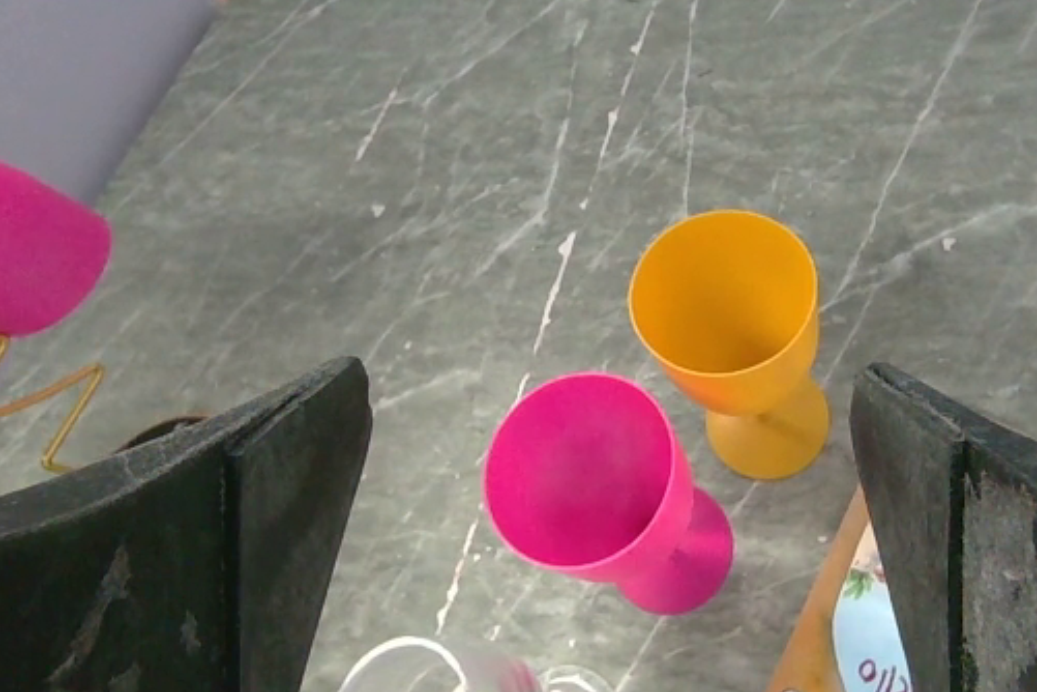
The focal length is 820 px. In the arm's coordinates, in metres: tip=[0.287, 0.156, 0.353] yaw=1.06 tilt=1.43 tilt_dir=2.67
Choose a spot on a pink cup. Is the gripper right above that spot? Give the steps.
Pink cup: at (34, 243)
Going straight down, the gripper lands at: (809, 627)
Offset right in the picture ≈ -0.354 m
Offset up in the picture ≈ 0.166 m
Picture right, in the arm's axes = (cos(yaw), sin(yaw)) = (cos(1.06), sin(1.06)) = (0.489, 0.872)
Picture up, in the arm's axes = (-sin(yaw), cos(yaw)) = (-0.872, 0.489)
Move = offset right * picture right + offset up * picture up = -0.354 * (0.489, 0.872) + 0.166 * (-0.872, 0.489) = (-0.318, -0.228) m
Target = tip + move = (0.287, 0.156) + (-0.318, -0.228) = (-0.031, -0.072) m
Distance to move = sqrt((-0.318)^2 + (-0.228)^2) = 0.391 m
Lined up (within 0.02 m)? 0.391 >= 0.02, so no
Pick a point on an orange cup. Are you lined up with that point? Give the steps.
Orange cup: at (723, 289)
Going straight down, the gripper lands at: (809, 627)
Offset right in the picture ≈ -0.017 m
Offset up in the picture ≈ 0.147 m
Picture right, in the arm's axes = (cos(yaw), sin(yaw)) = (cos(1.06), sin(1.06)) = (0.489, 0.872)
Picture up, in the arm's axes = (-sin(yaw), cos(yaw)) = (-0.872, 0.489)
Move = offset right * picture right + offset up * picture up = -0.017 * (0.489, 0.872) + 0.147 * (-0.872, 0.489) = (-0.136, 0.057) m
Target = tip + move = (0.287, 0.156) + (-0.136, 0.057) = (0.151, 0.213) m
Distance to move = sqrt((-0.136)^2 + 0.057^2) = 0.147 m
Lined up (within 0.02 m)? 0.147 >= 0.02, so no
